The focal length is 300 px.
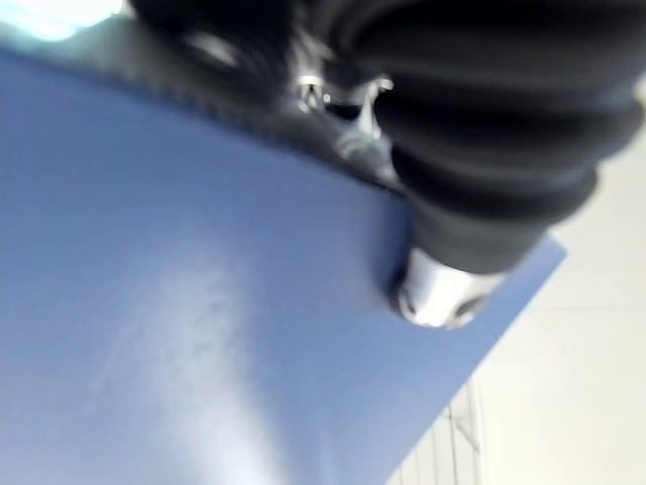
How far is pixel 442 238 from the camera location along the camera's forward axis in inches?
2.59

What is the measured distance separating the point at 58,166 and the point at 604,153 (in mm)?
73

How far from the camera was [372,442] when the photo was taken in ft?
0.399

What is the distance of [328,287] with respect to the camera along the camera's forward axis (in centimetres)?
7.0

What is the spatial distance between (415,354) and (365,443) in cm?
5.1

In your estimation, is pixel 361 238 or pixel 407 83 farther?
pixel 361 238

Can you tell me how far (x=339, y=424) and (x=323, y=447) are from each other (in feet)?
0.049

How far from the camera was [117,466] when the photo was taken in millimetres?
61

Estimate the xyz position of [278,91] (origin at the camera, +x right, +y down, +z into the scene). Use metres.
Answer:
(-0.013, -0.038, 0.073)

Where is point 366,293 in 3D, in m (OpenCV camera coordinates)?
(0.009, 0.011, 0.077)

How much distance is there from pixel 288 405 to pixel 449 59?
0.268ft

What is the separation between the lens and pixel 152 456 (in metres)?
0.065

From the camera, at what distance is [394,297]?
83mm

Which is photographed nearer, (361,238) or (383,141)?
(361,238)

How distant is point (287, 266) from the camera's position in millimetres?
63

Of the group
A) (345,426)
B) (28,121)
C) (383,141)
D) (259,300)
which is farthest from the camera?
(345,426)

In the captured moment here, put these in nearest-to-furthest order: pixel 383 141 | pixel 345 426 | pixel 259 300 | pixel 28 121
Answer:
pixel 28 121 < pixel 259 300 < pixel 383 141 < pixel 345 426

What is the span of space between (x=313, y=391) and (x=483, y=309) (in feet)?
0.218

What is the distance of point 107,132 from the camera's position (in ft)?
0.134

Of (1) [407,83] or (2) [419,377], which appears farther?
(2) [419,377]

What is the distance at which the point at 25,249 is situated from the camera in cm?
4.1

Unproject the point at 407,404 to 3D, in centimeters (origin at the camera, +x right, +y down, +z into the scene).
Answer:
(2.9, 5.8, 11.5)

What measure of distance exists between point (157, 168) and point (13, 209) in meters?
0.018
